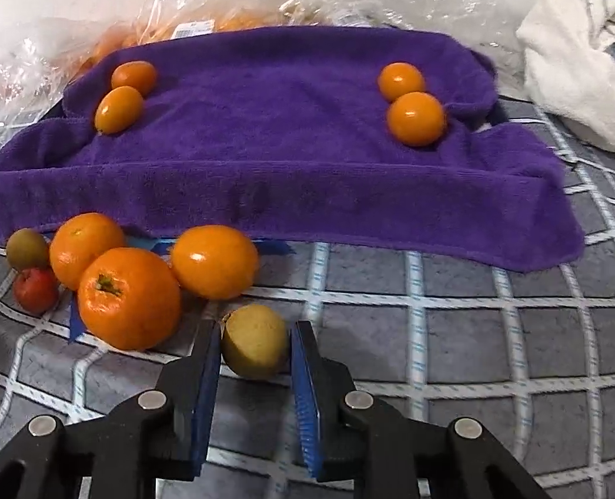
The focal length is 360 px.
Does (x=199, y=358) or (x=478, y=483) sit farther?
(x=199, y=358)

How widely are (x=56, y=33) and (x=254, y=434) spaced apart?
0.471 meters

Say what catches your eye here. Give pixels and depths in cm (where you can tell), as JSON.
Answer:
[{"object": "small brownish-green fruit", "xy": [26, 249], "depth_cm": 14.9}, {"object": "purple towel", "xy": [277, 152]}, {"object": "smooth orange fruit", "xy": [213, 260], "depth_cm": 13.4}, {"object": "small yellow-green fruit", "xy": [254, 341], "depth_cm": 10.6}, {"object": "grey checked tablecloth", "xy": [483, 340], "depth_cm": 13.0}, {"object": "white cloth", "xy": [583, 70]}]

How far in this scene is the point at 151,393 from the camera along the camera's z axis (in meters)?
0.073

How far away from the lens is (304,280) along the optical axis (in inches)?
6.16

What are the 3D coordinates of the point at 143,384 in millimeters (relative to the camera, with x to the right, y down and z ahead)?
(-59, 51, 118)

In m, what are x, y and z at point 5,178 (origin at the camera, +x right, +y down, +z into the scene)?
(-0.184, -0.044, 0.163)

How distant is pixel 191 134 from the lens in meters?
0.227

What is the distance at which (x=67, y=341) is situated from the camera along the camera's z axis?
0.436 ft

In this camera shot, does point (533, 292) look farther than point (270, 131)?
No

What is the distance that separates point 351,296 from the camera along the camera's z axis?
0.150m

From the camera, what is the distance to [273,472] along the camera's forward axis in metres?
0.103

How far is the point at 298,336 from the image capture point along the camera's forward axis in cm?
10.5

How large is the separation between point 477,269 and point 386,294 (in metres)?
0.046

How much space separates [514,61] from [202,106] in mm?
323

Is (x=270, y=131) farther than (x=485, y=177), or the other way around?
(x=270, y=131)

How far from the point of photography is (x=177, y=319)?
13.1 centimetres

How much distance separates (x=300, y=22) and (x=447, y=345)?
0.324m
